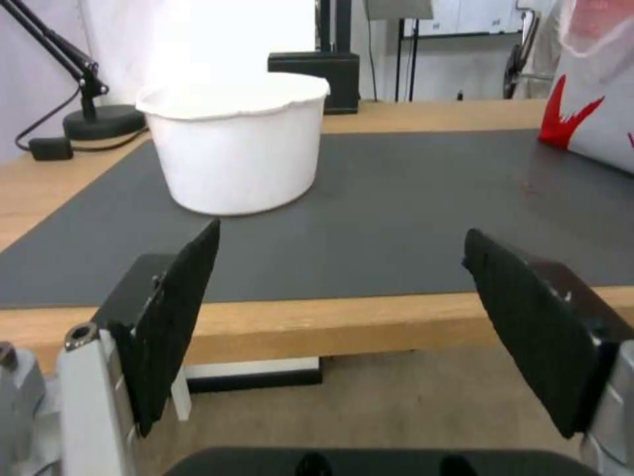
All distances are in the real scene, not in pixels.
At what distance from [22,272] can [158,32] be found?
625 mm

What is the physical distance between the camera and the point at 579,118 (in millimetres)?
472

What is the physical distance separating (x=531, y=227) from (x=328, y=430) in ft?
3.044

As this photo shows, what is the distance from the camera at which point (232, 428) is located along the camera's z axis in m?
1.111

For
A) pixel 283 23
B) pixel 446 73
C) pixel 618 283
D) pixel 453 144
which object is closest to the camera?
pixel 618 283

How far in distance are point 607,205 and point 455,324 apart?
0.267m

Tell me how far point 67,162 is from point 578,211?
0.709m

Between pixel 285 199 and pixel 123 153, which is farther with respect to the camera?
pixel 123 153

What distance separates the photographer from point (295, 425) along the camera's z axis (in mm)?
1113

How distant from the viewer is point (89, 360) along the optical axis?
7.1 centimetres

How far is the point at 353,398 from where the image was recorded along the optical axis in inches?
46.38

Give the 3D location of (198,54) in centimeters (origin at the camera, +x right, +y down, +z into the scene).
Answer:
(-28.5, -33.8, 77.9)

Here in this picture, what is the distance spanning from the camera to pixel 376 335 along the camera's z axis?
0.246 metres

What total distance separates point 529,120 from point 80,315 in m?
0.792

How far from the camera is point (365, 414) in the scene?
1134 mm

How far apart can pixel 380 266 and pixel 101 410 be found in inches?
9.70

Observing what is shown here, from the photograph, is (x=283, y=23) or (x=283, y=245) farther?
(x=283, y=23)

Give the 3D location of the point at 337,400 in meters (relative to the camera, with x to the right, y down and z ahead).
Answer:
(0.081, 0.442, 1.180)

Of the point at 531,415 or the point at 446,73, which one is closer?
the point at 531,415

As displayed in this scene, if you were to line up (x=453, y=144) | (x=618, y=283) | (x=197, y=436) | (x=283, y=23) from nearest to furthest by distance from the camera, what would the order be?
(x=618, y=283) → (x=453, y=144) → (x=283, y=23) → (x=197, y=436)

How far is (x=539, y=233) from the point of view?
324mm

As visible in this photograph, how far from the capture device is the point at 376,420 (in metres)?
1.116

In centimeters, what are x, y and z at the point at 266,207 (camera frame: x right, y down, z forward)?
(-5.6, -2.7, 36.7)
